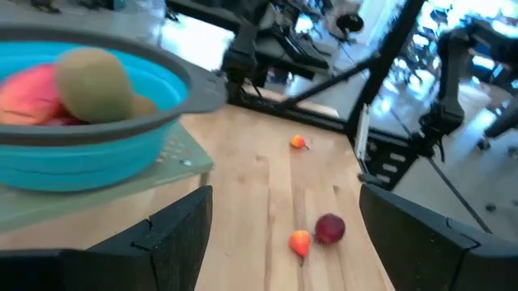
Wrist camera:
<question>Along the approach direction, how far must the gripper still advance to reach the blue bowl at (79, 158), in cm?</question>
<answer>~5.5 cm</answer>
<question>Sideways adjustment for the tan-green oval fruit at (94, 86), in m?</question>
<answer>0.124 m to the left</answer>
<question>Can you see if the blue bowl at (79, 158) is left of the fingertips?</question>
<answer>Yes</answer>
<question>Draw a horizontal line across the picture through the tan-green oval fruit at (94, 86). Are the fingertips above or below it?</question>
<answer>Below</answer>
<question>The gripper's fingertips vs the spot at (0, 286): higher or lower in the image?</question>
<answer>Higher</answer>
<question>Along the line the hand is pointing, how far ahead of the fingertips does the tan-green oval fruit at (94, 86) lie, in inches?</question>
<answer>~3.3 in</answer>
